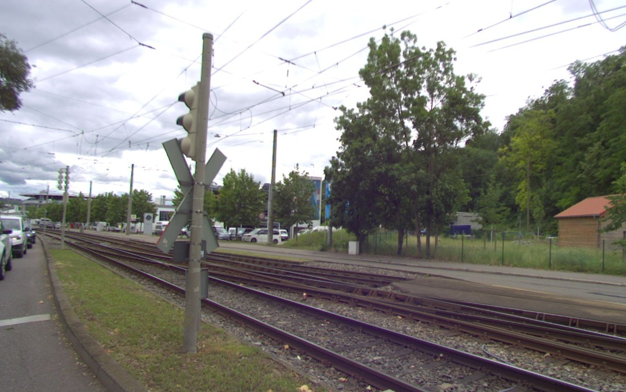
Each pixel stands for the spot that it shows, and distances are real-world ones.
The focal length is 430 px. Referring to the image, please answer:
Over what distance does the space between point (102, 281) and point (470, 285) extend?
32.2ft

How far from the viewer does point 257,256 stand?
22485mm

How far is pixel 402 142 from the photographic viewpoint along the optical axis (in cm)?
2979

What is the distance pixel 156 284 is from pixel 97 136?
22.9 m

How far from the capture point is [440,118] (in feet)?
84.2

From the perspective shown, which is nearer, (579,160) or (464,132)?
(464,132)

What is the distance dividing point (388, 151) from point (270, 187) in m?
17.3

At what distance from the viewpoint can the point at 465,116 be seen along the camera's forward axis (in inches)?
995

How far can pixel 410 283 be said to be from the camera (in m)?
12.6

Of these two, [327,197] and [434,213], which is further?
[327,197]

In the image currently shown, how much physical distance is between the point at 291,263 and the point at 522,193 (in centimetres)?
6990

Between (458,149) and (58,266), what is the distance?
22.1 metres

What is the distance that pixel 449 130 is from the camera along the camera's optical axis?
25.6 m

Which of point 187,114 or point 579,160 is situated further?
point 579,160

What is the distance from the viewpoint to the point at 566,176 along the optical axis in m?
66.0

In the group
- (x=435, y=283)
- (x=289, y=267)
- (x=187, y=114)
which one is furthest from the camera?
(x=289, y=267)

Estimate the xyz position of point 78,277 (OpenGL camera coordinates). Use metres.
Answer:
(-5.60, -1.90, -10.52)

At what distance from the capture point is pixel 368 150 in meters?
24.9

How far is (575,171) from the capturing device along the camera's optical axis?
61152 millimetres

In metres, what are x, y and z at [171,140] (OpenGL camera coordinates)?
(-1.52, 0.59, -4.75)

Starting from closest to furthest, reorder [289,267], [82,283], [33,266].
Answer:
[82,283] → [33,266] → [289,267]

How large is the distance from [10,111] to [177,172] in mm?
32213

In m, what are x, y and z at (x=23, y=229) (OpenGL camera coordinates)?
(-13.23, -1.51, -20.35)
